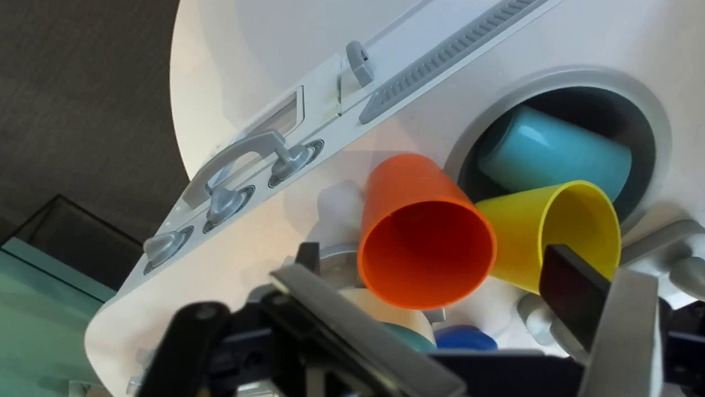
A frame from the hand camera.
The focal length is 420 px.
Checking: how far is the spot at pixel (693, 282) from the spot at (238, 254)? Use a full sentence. Measured point to point, the spot at pixel (693, 282) and the spot at (238, 254) are 33.9 cm apart.
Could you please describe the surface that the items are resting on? They are on a smooth, white surface that looks like a play kitchen.
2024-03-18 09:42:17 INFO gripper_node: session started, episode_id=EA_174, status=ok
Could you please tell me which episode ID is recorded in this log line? The episode ID recorded in the log line is EA_174.
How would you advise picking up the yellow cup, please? Grip it gently by the rim.
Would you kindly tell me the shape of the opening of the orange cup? The opening of the orange cup is round.
